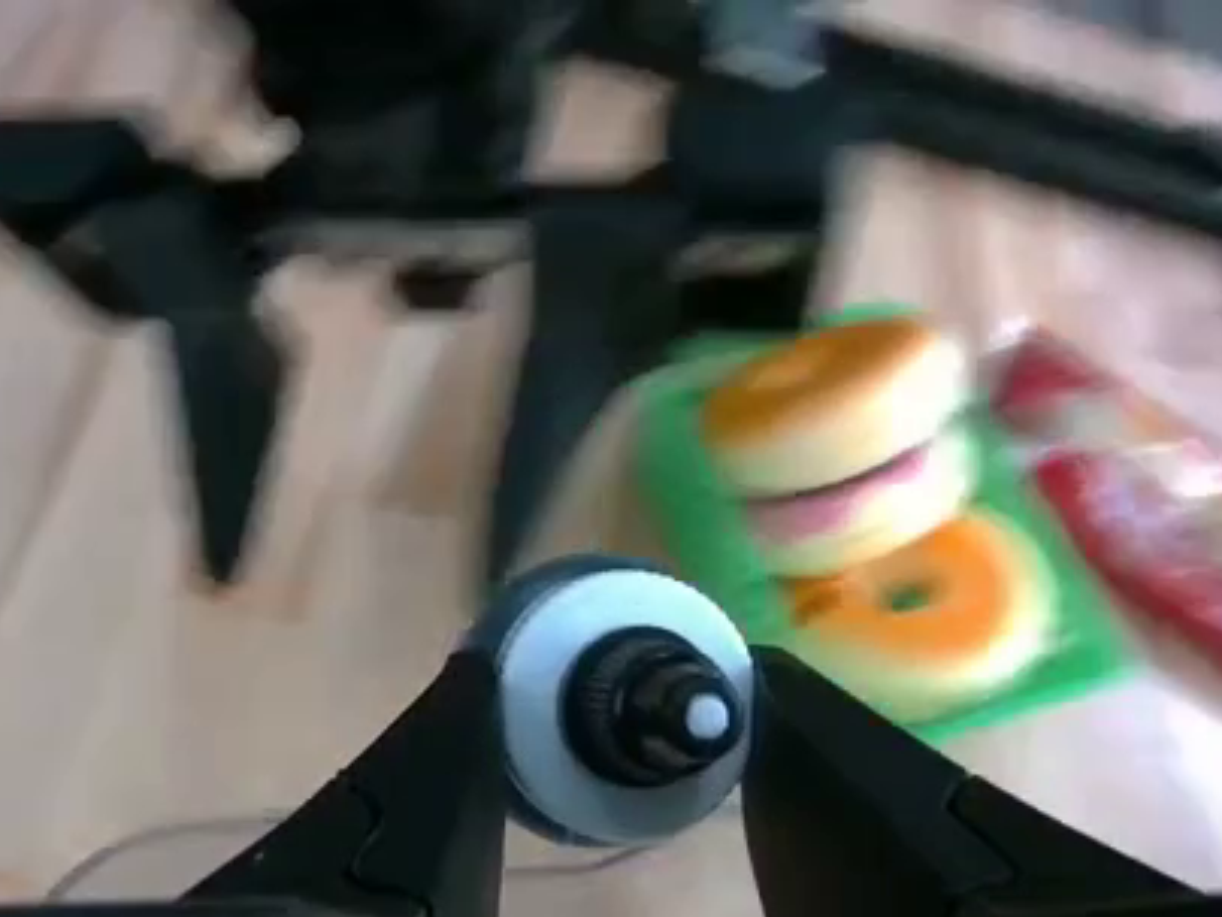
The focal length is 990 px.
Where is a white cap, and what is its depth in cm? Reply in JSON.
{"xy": [615, 703], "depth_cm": 9.5}
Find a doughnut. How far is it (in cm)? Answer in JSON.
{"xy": [872, 482], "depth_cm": 29.7}
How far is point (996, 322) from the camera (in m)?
0.457
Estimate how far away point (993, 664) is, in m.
0.291
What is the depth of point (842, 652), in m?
0.301
